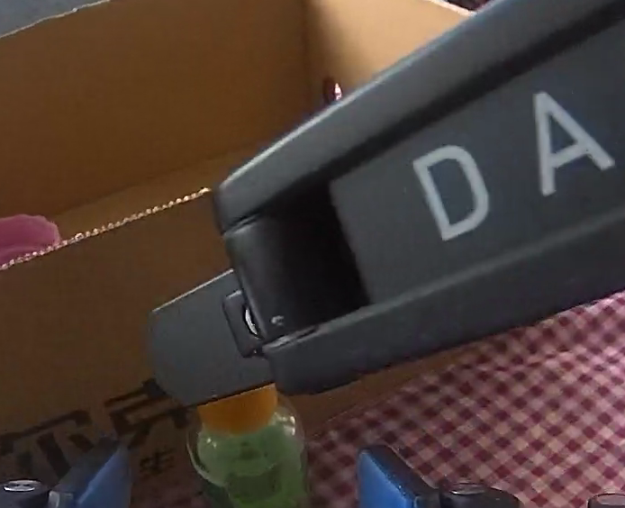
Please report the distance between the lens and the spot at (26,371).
approximately 0.166 m
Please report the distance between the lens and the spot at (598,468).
approximately 0.212 m
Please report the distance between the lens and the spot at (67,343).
approximately 0.168 m
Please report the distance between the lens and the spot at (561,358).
approximately 0.254 m
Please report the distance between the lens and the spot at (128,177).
approximately 0.375 m
